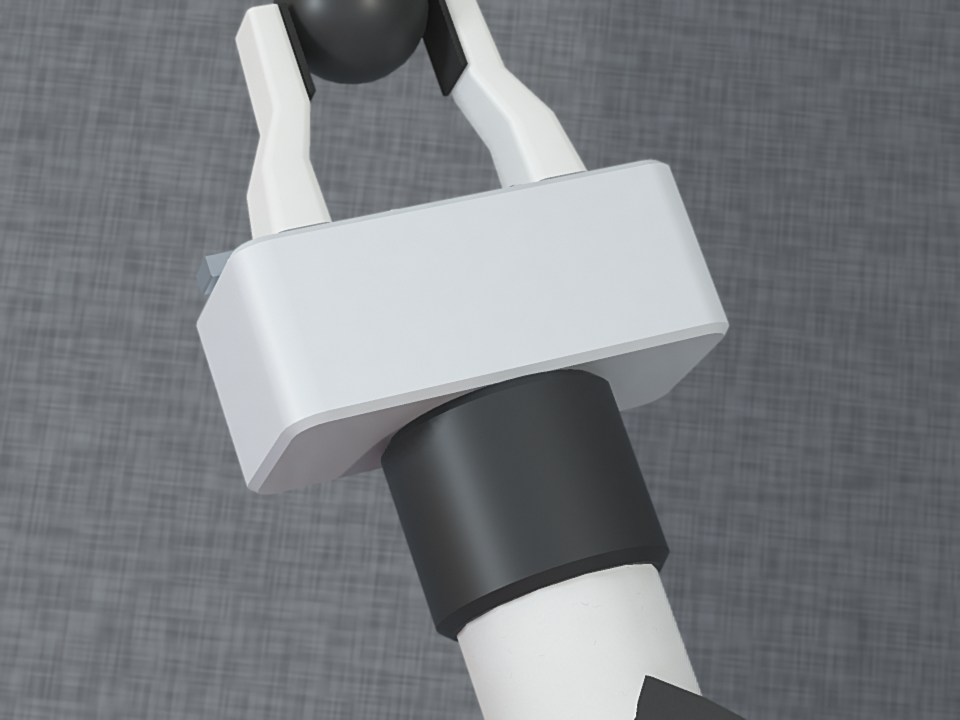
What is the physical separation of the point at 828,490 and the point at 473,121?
932 mm

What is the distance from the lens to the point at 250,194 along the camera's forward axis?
0.65m

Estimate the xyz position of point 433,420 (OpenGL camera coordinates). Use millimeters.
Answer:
(-11, -15, -615)

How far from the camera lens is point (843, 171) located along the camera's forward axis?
164.7cm

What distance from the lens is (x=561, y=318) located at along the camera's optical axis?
0.62m

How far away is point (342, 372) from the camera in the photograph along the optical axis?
23.74 inches

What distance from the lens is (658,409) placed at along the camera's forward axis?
1590 mm

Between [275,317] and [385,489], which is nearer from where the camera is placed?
[275,317]

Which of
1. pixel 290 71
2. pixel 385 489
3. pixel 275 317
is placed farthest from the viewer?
pixel 385 489

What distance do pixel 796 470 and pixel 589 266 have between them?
37.96 inches

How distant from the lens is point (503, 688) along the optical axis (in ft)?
1.99

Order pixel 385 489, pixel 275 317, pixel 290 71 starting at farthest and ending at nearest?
pixel 385 489
pixel 290 71
pixel 275 317

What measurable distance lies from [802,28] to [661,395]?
1.04m

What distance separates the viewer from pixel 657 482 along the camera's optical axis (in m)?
1.57

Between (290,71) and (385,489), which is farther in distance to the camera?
(385,489)

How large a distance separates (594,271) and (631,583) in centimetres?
8.0

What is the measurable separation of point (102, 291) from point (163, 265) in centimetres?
4.2

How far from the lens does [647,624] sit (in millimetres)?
607

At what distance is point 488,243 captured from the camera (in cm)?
62.7

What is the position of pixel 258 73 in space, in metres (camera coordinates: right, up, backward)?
(-0.057, 0.074, -0.654)

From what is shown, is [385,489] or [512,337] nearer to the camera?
[512,337]

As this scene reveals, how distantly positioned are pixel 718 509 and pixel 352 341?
0.98 metres

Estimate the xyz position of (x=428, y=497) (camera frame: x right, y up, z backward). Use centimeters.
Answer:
(-1.3, -3.3, -61.6)
